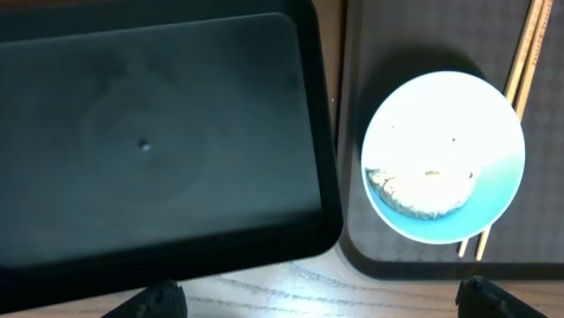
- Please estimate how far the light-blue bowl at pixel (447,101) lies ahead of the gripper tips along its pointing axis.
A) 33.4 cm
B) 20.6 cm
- B
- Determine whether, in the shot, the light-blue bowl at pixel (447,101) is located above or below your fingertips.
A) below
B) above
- B
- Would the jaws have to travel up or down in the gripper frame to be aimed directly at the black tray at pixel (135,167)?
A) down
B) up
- A
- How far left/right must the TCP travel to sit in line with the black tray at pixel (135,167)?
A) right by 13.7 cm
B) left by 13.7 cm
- B
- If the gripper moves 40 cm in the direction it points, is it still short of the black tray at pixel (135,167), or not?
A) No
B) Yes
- A
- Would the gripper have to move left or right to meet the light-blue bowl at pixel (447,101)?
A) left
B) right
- B
